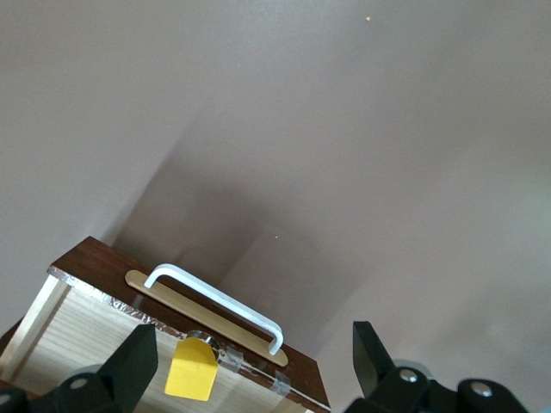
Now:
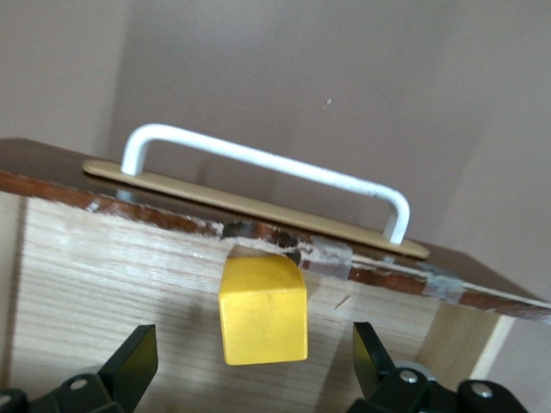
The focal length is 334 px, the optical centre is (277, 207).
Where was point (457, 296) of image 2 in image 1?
[285, 394]
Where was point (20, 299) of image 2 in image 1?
[53, 320]
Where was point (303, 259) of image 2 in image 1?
[219, 358]
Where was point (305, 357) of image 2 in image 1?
[206, 399]
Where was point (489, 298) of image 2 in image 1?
[300, 398]
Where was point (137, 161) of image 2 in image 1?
[153, 282]
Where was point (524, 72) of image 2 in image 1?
[396, 256]
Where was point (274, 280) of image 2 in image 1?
[203, 357]
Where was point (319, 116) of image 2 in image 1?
[267, 243]
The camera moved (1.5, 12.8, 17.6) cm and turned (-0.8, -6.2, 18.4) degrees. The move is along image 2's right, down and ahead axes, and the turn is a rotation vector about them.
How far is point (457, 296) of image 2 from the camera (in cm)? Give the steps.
Same point in image 1: (285, 394)
Lens distortion: small
Without the rotation = (285, 394) rotated by (0.8, 6.2, -18.4) degrees = (379, 373)
Parallax in x = 379 - 457 = -78 px
Pixels from centre = 379 - 277 = 102 px
Depth = (focal length · move right - pixels from centre · move ahead) / parallax = (334 · 1.5 - 102 · 17.6) / (-78) = (501 - 1795.2) / (-78) = -1294.2 / (-78) = 16.6 cm
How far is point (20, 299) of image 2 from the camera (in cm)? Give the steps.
Same point in image 1: (53, 320)
Lens distortion: small
Without the rotation = (53, 320) rotated by (0.8, 6.2, -18.4) degrees = (145, 364)
Parallax in x = 145 - 20 = 125 px
Pixels from centre = 145 - 277 = -132 px
Depth = (focal length · move right - pixels from centre · move ahead) / parallax = (334 · 1.5 - (-132) · 17.6) / 125 = (501 - (-2323.2)) / 125 = 2824.2 / 125 = 22.6 cm
